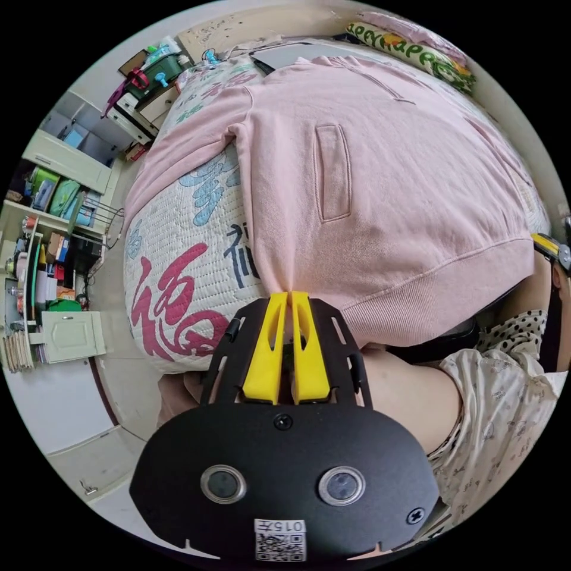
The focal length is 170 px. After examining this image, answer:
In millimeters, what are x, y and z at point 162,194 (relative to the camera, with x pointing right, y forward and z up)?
(-280, 269, 218)

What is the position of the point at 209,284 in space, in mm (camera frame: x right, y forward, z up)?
(-115, 229, 11)

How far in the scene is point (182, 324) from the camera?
9.27 inches

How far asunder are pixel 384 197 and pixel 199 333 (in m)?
0.326

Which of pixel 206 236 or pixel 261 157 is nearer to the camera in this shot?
pixel 261 157

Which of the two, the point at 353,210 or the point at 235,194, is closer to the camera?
the point at 353,210

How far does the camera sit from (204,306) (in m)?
0.230

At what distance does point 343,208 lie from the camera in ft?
0.605

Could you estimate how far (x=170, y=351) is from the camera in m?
0.251

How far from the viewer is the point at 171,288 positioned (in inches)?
9.31

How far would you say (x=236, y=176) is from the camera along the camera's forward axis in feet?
0.788

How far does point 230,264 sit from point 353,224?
17.0cm

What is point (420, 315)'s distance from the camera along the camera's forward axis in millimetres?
162

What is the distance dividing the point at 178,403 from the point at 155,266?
1.097ft

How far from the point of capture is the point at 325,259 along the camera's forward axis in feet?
0.648

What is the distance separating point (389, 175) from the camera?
0.557 feet

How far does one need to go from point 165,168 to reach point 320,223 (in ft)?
1.228

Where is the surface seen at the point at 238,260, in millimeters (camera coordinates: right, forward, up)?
(-69, 224, 45)

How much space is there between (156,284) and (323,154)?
345mm

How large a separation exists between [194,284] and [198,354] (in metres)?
0.124

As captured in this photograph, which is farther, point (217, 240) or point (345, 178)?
point (217, 240)
